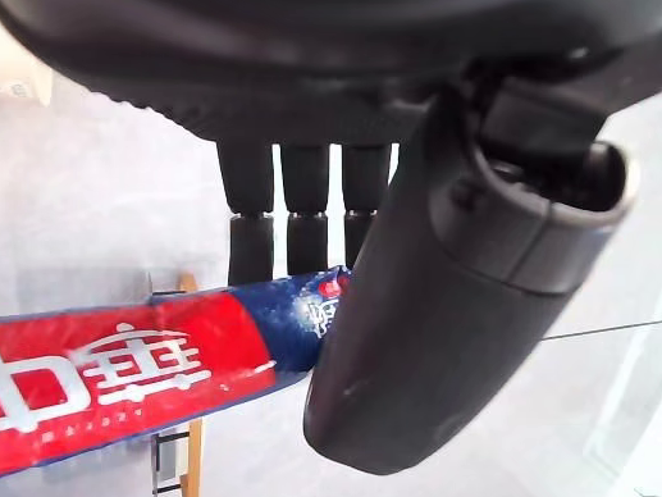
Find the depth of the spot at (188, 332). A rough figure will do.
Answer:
3 inches
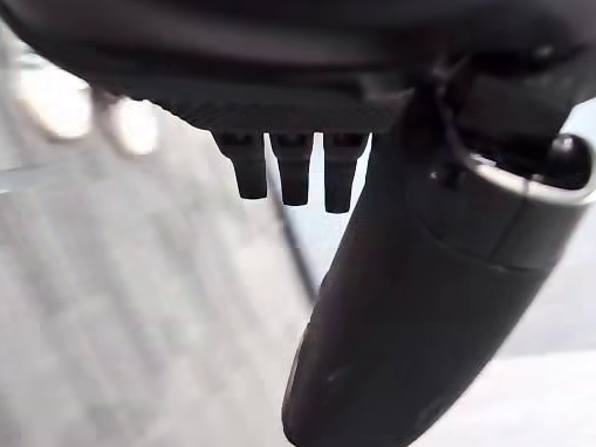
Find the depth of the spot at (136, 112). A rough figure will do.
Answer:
35 inches
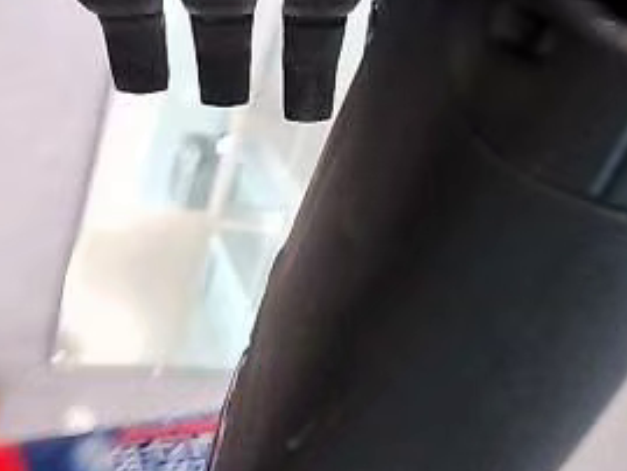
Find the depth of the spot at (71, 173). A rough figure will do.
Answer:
24 inches
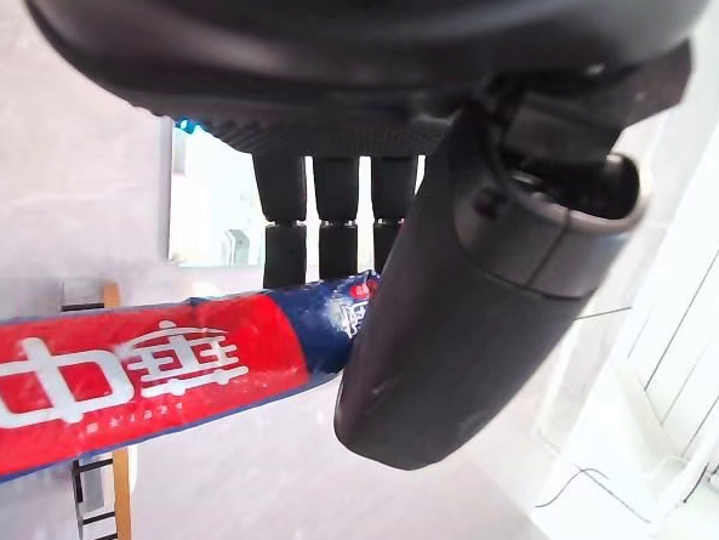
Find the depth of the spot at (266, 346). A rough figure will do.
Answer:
3 inches
